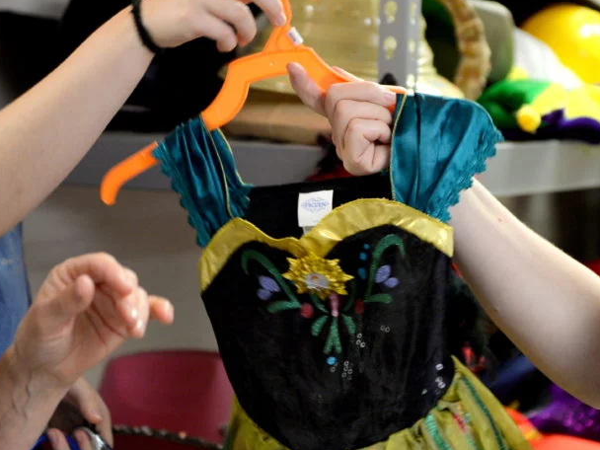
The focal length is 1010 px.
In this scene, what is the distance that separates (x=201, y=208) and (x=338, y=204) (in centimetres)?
13

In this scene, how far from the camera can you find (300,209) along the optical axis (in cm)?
92

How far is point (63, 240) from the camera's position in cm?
171

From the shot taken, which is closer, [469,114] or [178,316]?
[469,114]

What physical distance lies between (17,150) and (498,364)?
2.56 feet

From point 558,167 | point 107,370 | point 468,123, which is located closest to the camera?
point 468,123

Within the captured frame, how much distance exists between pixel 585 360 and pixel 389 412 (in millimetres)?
205

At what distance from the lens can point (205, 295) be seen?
3.08ft

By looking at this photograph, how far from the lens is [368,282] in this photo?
2.93 ft

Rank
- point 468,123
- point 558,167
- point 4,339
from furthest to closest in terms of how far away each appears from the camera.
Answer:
point 558,167, point 4,339, point 468,123

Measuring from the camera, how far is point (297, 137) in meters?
1.21

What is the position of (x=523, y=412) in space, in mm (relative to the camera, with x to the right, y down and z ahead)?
(310, 260, 1385)

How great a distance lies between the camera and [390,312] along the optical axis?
0.90 meters

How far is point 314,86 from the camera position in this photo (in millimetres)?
910

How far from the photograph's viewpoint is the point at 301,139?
3.96 ft

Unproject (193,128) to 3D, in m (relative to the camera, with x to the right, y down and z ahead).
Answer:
(-0.10, -0.09, 0.92)

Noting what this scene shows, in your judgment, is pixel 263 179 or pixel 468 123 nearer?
pixel 468 123

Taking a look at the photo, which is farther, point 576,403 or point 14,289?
point 576,403

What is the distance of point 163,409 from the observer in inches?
64.7

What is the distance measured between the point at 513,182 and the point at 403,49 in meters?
0.24

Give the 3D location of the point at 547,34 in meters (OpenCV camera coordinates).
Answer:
(0.42, -0.33, 1.71)

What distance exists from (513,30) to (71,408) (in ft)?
2.81

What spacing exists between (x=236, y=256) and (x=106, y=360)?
89cm
